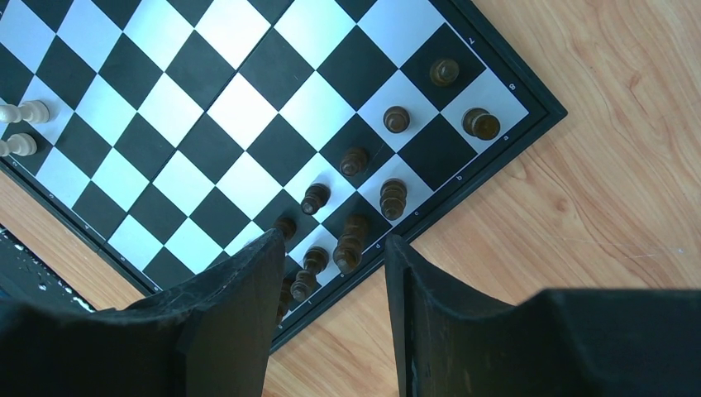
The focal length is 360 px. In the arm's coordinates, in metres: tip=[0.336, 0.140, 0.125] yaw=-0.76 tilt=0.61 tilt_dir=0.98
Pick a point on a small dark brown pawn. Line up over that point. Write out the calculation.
Small dark brown pawn: at (317, 194)
Going straight down, the gripper lands at: (355, 186)
Error right in the image: about -0.023 m
Error up in the image: about -0.004 m
Image right, in the arm's axes = (cos(yaw), sin(yaw)) = (cos(-0.76), sin(-0.76)) = (0.725, -0.689)
Image up, in the arm's axes = (-sin(yaw), cos(yaw)) = (0.689, 0.725)
Move = error right * image right + error up * image up = -0.023 * (0.725, -0.689) + (-0.004) * (0.689, 0.725) = (-0.019, 0.013) m
New position = tip + move = (0.336, 0.140) + (-0.019, 0.013) = (0.317, 0.153) m
Length of the move = sqrt((-0.019)^2 + 0.013^2) = 0.023 m
Already lined up (within 0.02 m)? 0.023 >= 0.02, so no
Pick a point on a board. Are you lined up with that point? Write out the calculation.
Board: at (212, 97)
Going straight down, the gripper lands at: (355, 186)
Error right in the image: about -0.093 m
Error up in the image: about 0.058 m
Image right, in the arm's axes = (cos(yaw), sin(yaw)) = (cos(-0.76), sin(-0.76)) = (0.725, -0.689)
Image up, in the arm's axes = (-sin(yaw), cos(yaw)) = (0.689, 0.725)
Move = error right * image right + error up * image up = -0.093 * (0.725, -0.689) + 0.058 * (0.689, 0.725) = (-0.027, 0.106) m
New position = tip + move = (0.336, 0.140) + (-0.027, 0.106) = (0.309, 0.246) m
Length of the move = sqrt((-0.027)^2 + 0.106^2) = 0.109 m
Lined up (within 0.02 m)? 0.109 >= 0.02, so no
